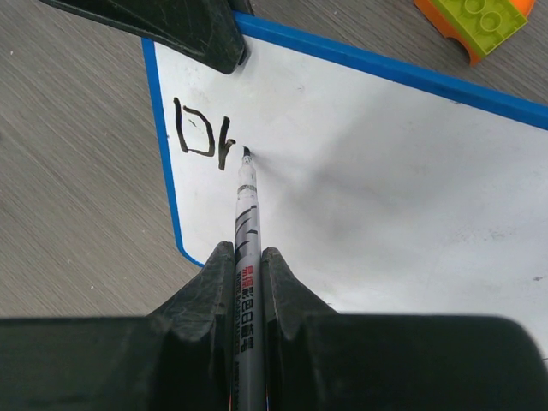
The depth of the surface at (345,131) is 14.9 cm.
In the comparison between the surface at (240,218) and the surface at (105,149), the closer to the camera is the surface at (240,218).
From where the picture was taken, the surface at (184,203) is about 23.6 cm away.
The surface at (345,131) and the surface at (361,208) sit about 4.8 cm from each other.
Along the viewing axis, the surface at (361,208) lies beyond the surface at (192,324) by 11.1 cm.
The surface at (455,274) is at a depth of 19.7 cm.
